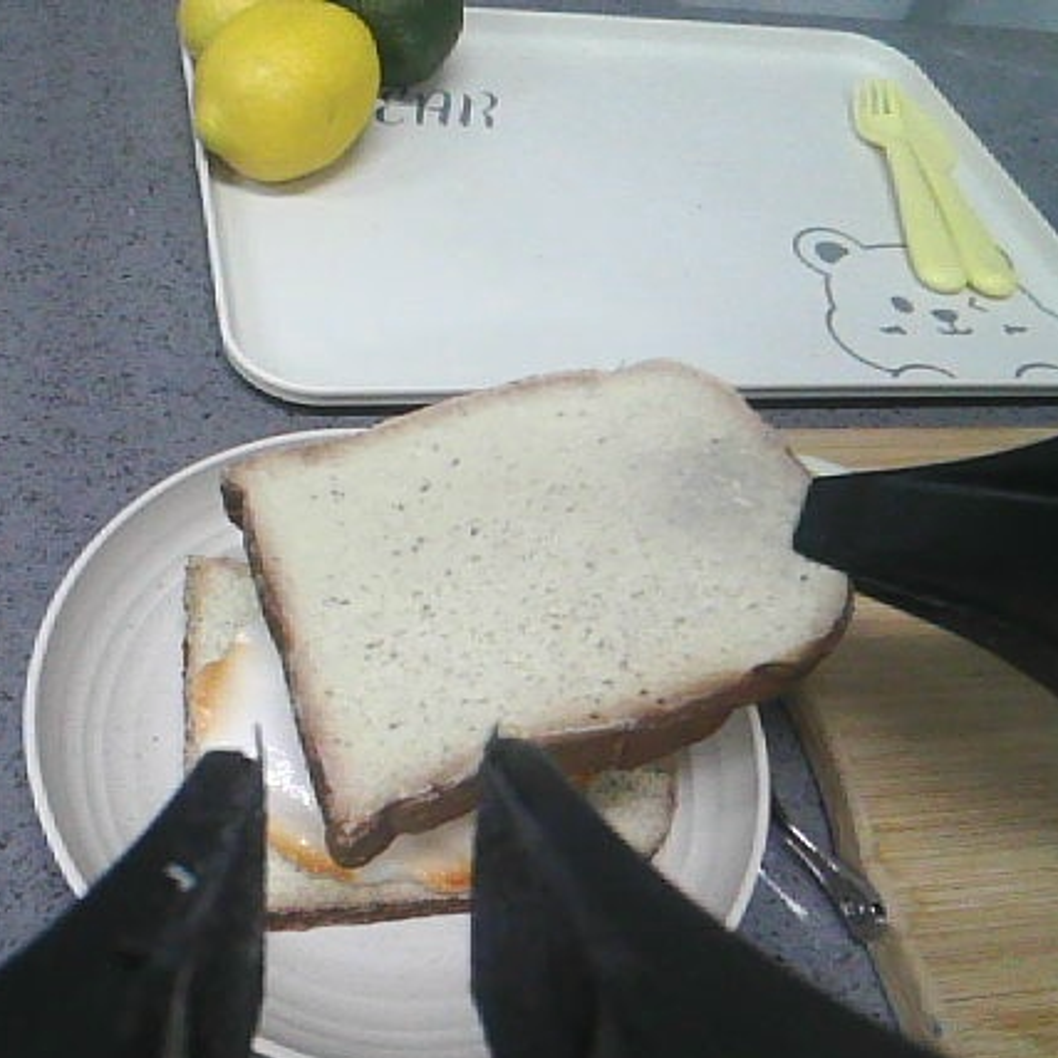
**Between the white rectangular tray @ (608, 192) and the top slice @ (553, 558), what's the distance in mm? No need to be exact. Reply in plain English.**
Going straight from the white rectangular tray @ (608, 192) to the top slice @ (553, 558) covers 291 millimeters.

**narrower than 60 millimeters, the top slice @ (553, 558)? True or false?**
false

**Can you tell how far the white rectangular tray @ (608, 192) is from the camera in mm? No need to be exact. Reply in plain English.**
Looking through the camera, the white rectangular tray @ (608, 192) is about 537 millimeters away.

